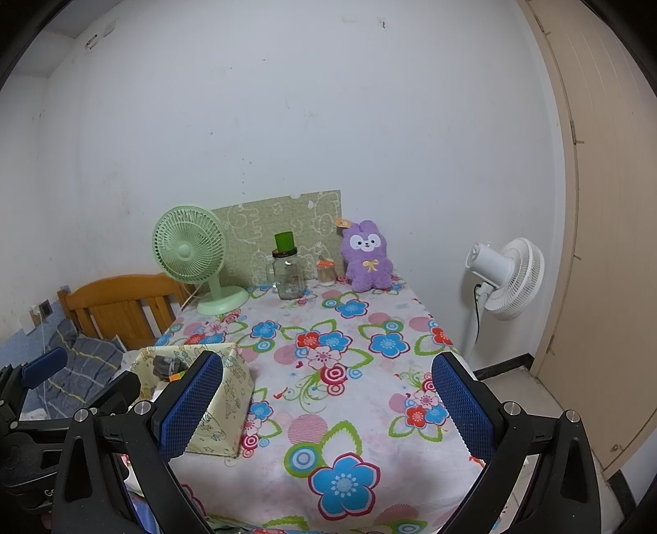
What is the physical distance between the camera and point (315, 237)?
2.648 ft

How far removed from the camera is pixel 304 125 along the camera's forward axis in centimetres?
66.6

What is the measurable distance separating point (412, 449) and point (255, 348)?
37.5 cm

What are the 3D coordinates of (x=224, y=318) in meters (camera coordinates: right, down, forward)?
(-0.284, 0.101, 0.659)

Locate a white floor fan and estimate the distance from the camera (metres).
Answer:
(505, 279), 0.667 metres

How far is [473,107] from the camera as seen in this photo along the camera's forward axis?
62.5 cm

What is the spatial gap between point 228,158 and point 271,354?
1.994 ft

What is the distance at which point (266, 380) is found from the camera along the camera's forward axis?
16.53 inches

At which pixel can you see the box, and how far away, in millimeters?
(218, 407), 258 millimeters

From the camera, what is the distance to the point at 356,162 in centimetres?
71.9

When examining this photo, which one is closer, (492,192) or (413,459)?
(413,459)

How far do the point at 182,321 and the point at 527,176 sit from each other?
4.465 feet

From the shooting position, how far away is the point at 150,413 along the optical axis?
0.201 ft

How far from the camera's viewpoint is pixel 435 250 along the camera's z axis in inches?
32.84

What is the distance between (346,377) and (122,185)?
1.002 m

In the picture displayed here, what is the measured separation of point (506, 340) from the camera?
1.027 m

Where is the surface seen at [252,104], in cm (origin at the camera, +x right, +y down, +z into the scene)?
(-23.1, -55.6, 62.6)

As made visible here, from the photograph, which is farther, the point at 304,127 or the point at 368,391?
the point at 304,127

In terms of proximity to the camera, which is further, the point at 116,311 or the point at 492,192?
the point at 116,311
